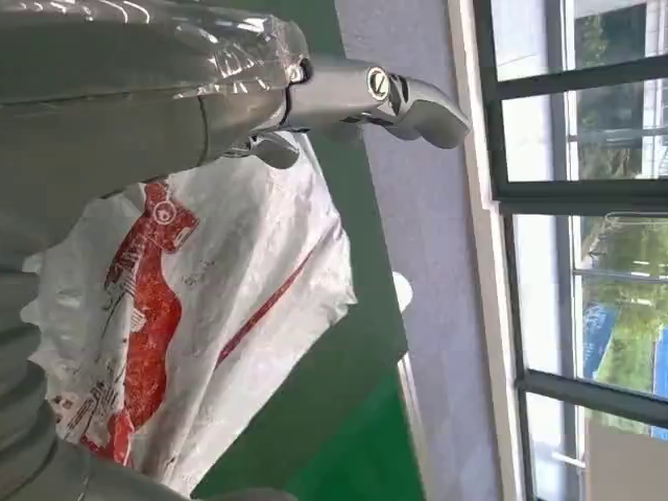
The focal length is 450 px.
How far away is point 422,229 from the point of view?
2.084 m

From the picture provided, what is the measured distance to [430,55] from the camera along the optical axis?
205.2 cm

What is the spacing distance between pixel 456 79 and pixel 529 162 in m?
0.639

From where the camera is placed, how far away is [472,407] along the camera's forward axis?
2631mm

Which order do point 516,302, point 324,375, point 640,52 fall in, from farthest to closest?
point 516,302 > point 640,52 > point 324,375

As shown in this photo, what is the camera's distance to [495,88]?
2.392 m

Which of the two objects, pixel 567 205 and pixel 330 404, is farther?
pixel 567 205

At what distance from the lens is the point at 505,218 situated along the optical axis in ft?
8.622

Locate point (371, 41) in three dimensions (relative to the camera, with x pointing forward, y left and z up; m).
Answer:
(1.715, -0.144, 0.807)

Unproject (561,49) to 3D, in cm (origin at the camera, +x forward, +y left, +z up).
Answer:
(220.0, -114.2, 101.1)

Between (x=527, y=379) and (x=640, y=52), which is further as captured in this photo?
(x=527, y=379)

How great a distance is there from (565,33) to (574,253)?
48.23 inches

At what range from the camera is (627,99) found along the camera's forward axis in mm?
2095

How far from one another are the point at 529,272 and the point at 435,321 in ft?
2.999

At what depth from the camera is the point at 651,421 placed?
8.318 feet

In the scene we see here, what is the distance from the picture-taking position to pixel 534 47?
2.249 metres

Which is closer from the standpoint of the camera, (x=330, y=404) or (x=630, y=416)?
(x=330, y=404)

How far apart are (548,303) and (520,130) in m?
1.115

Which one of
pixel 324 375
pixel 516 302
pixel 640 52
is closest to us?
pixel 324 375

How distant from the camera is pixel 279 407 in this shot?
0.542m

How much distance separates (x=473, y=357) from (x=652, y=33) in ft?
6.052

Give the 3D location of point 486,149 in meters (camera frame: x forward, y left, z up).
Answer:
(2.437, -0.844, 0.555)

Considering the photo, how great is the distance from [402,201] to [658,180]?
4.170 ft
